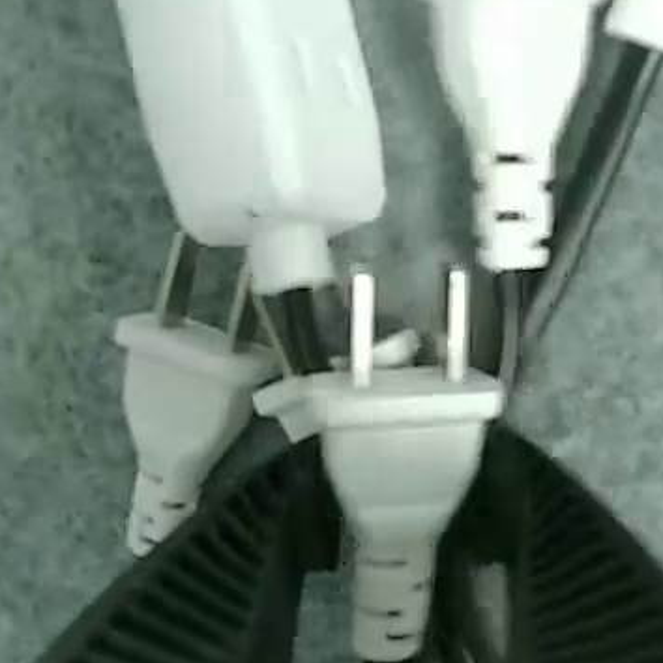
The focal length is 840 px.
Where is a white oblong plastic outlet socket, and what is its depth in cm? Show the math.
Location: (255, 96)
Edge pixels: (133, 70), (352, 18)
Size in pixels = sqrt((352 - 133)^2 + (70 - 18)^2) = 225 px
True size: about 3.0 cm
Distance from the camera = focal length * true size / size in pixels = 840 * 3.0 / 225 = 11.2 cm
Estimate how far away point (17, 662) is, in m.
0.157
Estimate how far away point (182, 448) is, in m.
0.131
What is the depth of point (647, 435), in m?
0.118
